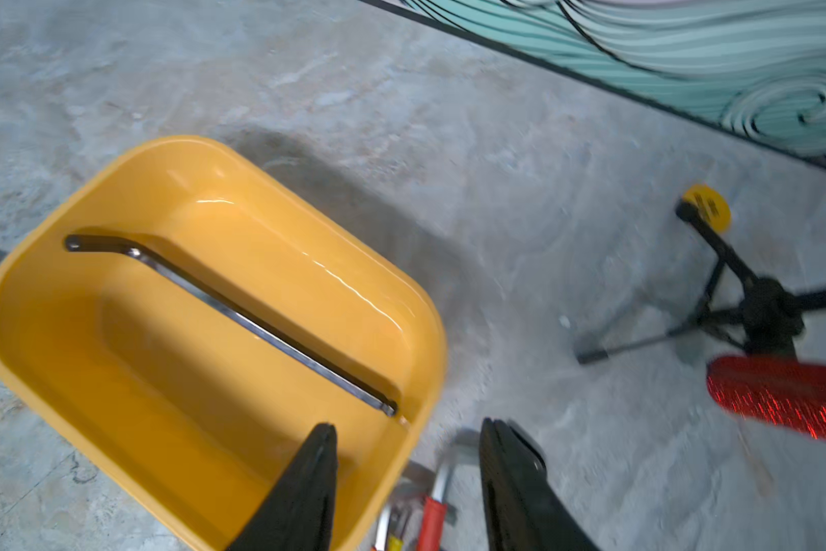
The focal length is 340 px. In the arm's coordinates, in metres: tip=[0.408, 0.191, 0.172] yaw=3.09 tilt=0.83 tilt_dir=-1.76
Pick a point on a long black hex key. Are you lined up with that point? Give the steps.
Long black hex key: pixel (244, 319)
Spot straight below the gripper: (368, 404)
Error right in the picture ≈ -0.092 m
Error up in the picture ≈ 0.053 m
Picture right, in the arm's axes = (cos(yaw), sin(yaw)) = (cos(3.09), sin(3.09)) = (-0.999, 0.052)
Picture up, in the arm's axes = (-sin(yaw), cos(yaw)) = (-0.052, -0.999)
Move = error right * picture right + error up * picture up = -0.092 * (-0.999, 0.052) + 0.053 * (-0.052, -0.999) = (0.089, -0.058) m
New position = tip + move = (0.408, 0.191) + (0.089, -0.058) = (0.497, 0.133) m
Length of the move = sqrt(0.089^2 + (-0.058)^2) = 0.106 m
Lined up (within 0.02 m)? 0.106 >= 0.02, so no
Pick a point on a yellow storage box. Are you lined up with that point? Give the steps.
Yellow storage box: pixel (64, 366)
Spot straight below the gripper: (368, 404)
Error right in the picture ≈ -0.188 m
Error up in the picture ≈ 0.020 m
Picture right, in the arm's axes = (cos(yaw), sin(yaw)) = (cos(3.09), sin(3.09)) = (-0.999, 0.052)
Picture up, in the arm's axes = (-sin(yaw), cos(yaw)) = (-0.052, -0.999)
Move = error right * picture right + error up * picture up = -0.188 * (-0.999, 0.052) + 0.020 * (-0.052, -0.999) = (0.187, -0.030) m
New position = tip + move = (0.408, 0.191) + (0.187, -0.030) = (0.595, 0.161) m
Length of the move = sqrt(0.187^2 + (-0.030)^2) = 0.189 m
Lined up (within 0.02 m)? 0.189 >= 0.02, so no
